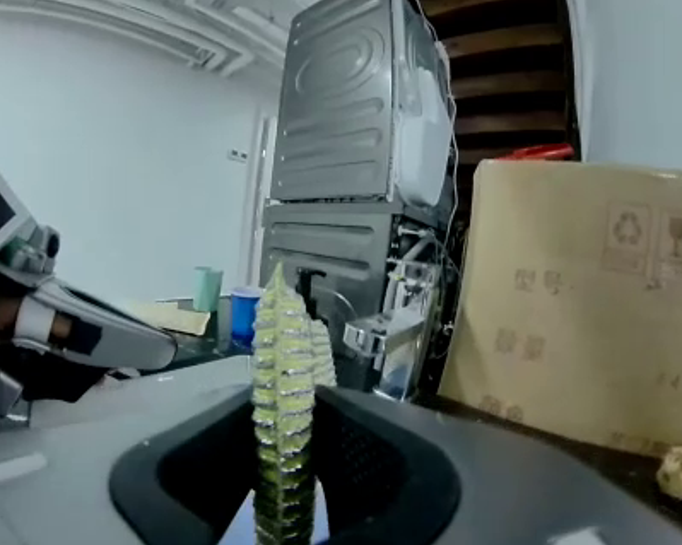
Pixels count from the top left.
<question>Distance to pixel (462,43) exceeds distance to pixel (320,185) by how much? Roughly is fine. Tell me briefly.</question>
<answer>The gap is 17in.</answer>
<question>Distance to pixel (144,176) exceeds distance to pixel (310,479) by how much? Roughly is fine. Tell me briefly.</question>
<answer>The gap is 59in.</answer>
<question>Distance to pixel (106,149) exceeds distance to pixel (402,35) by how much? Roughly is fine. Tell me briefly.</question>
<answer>The gap is 27in.</answer>
